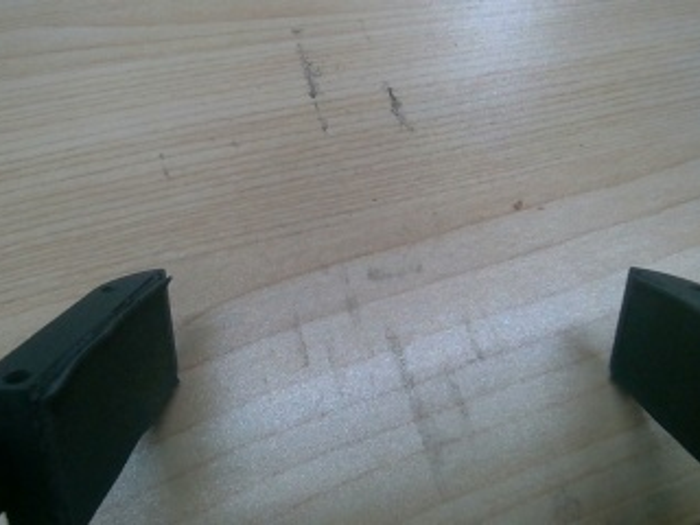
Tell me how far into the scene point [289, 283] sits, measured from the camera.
Close to 10.8cm.

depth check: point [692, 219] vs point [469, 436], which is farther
It would be point [692, 219].

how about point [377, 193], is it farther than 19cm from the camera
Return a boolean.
false

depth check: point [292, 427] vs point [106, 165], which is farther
That would be point [106, 165].

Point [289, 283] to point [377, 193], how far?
They're about 3.2cm apart.

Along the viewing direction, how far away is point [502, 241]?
It's 11.4cm away.

